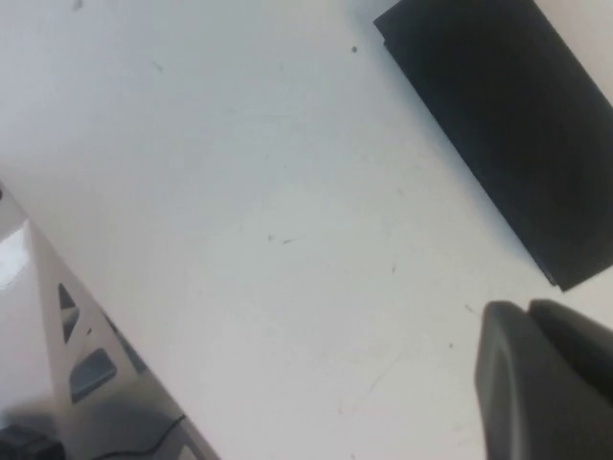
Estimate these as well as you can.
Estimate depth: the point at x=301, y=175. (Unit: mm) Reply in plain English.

From where the picture was taken, the point at x=301, y=175 is about 352 mm away.

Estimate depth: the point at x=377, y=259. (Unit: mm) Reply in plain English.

From where the picture was taken, the point at x=377, y=259 is about 339 mm away.

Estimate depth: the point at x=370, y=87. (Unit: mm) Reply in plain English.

From where the picture was taken, the point at x=370, y=87 is about 336 mm away.

